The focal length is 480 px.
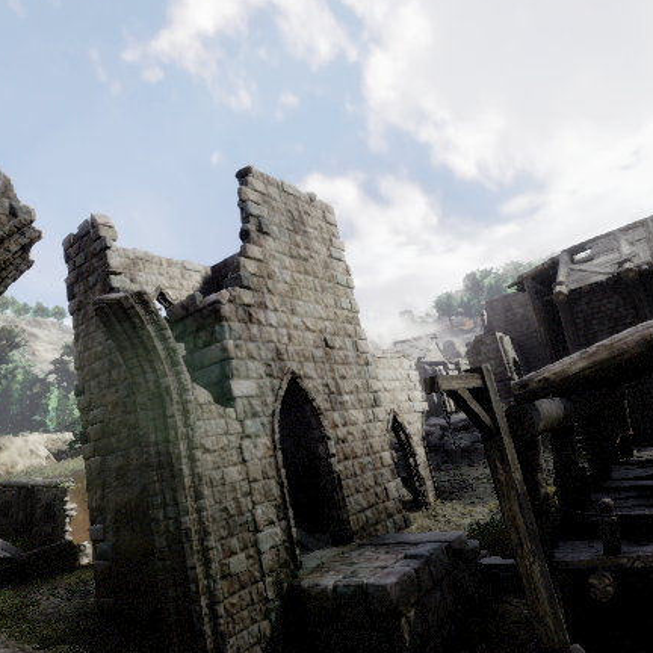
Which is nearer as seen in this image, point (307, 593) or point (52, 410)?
point (307, 593)

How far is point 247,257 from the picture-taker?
11373 millimetres

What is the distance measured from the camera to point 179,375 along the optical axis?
27.5 feet

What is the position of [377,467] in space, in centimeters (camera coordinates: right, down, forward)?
(131, 381, 1318)

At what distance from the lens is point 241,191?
11958 millimetres

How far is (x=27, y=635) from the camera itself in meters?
10.5

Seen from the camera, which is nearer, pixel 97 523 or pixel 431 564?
pixel 431 564

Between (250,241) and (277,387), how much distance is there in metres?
3.68

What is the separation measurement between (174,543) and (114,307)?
13.3 feet

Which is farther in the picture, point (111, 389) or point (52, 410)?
point (52, 410)

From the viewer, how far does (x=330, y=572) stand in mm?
9341

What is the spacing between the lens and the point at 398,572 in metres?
8.43

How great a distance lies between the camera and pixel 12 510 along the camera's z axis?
21.3 metres

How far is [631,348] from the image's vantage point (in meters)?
7.23

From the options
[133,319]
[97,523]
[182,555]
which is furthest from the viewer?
[97,523]

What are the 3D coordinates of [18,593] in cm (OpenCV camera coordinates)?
(-926, 802, 1366)

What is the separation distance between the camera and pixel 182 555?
7.62m

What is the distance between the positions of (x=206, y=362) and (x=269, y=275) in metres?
2.93

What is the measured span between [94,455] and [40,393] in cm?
4798

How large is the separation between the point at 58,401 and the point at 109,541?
42380 millimetres

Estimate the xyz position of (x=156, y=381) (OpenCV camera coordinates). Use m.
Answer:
(-3.01, 0.97, 8.25)

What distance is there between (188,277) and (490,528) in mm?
12558

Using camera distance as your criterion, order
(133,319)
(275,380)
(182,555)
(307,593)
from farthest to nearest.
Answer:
(275,380) → (307,593) → (133,319) → (182,555)
